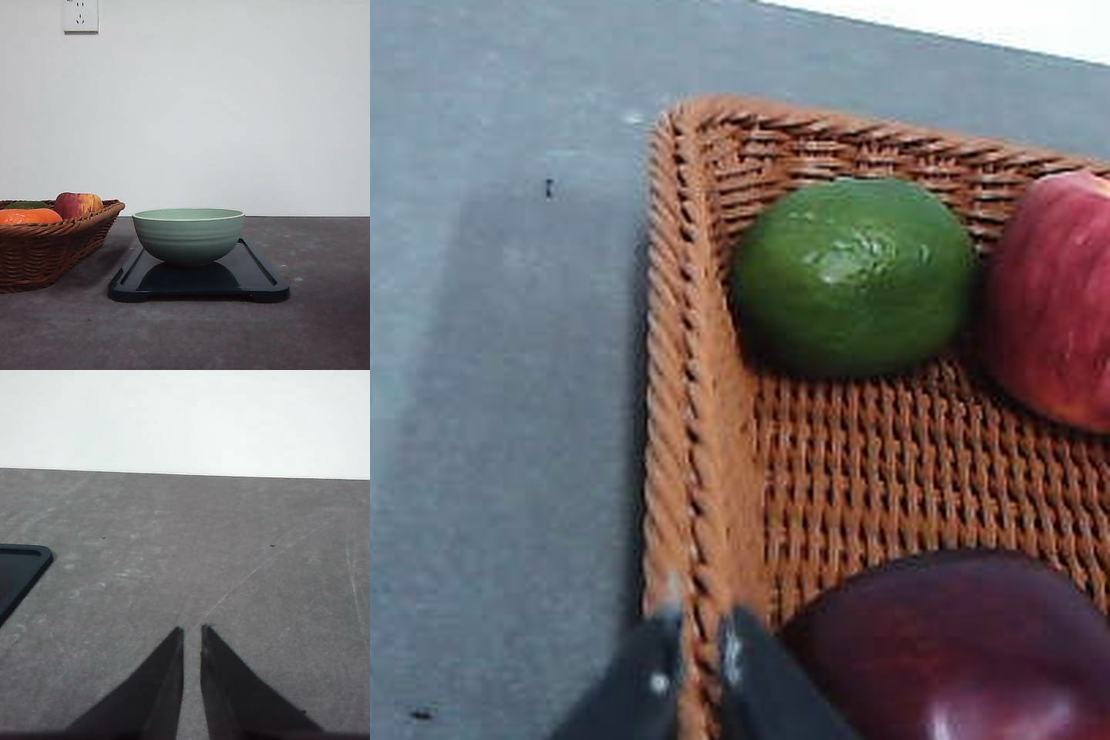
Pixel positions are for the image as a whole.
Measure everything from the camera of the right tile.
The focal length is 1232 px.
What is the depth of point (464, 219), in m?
0.433
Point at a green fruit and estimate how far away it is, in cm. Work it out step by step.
Position in the image: (855, 273)
Edges: (853, 178), (853, 377)
Span in the image = 377 - 178 = 199 px
Actual span ≈ 5.7 cm
Depth = focal length · actual span / span in the image = 1232 · 5.7 / 199 = 35.3 cm
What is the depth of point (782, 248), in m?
0.339
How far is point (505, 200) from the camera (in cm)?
45.1
